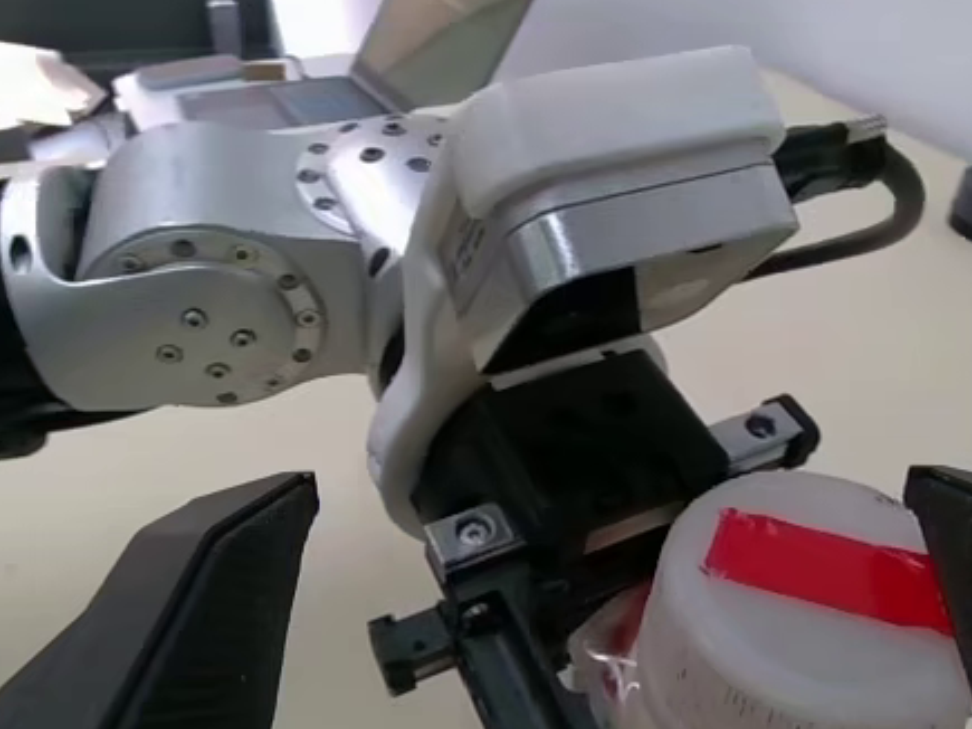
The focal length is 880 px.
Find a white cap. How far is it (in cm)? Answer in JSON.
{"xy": [816, 712], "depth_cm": 9.7}
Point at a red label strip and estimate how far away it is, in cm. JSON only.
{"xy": [772, 555], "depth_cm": 10.9}
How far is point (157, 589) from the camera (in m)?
0.070
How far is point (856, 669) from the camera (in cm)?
10.0
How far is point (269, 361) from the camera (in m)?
0.206
